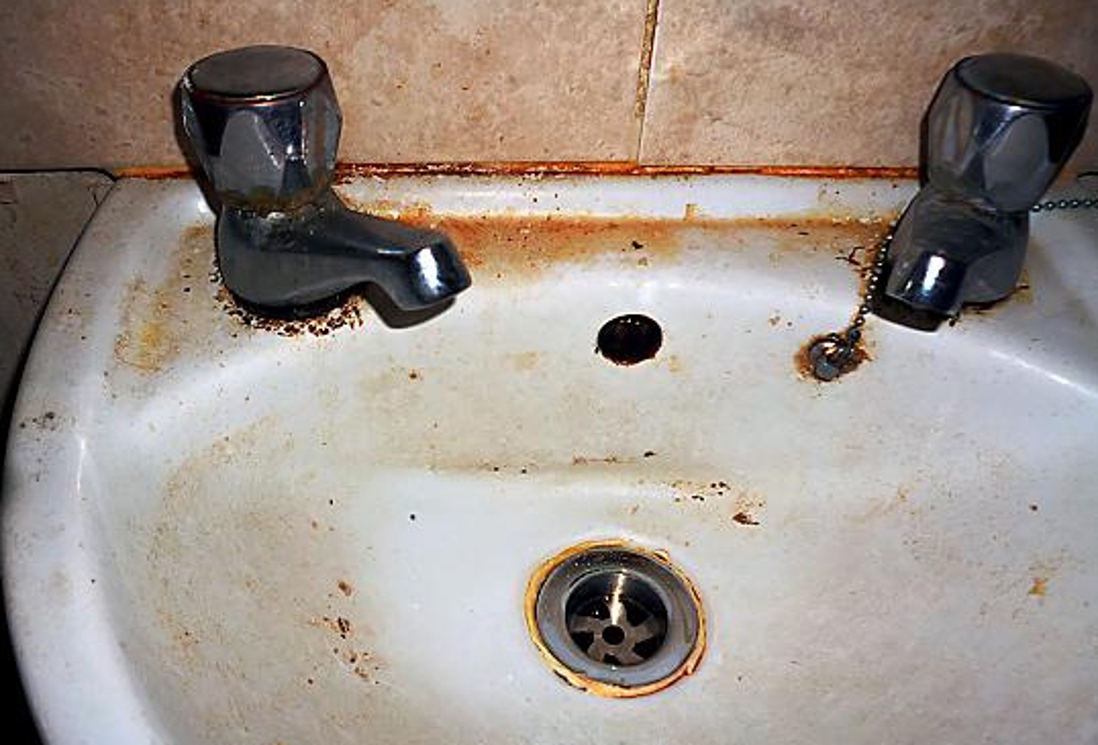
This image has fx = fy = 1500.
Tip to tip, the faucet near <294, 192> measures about 5 inches.
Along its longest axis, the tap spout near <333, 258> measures 4 inches.
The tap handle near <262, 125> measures 2 inches across.
